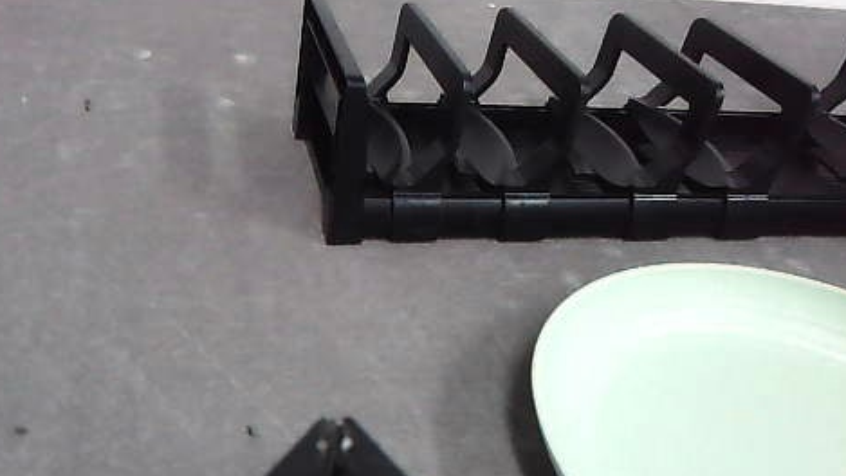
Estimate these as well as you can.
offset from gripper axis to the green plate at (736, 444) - 14.2 cm to the right / 8.4 cm down
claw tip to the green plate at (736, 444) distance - 21.5 cm
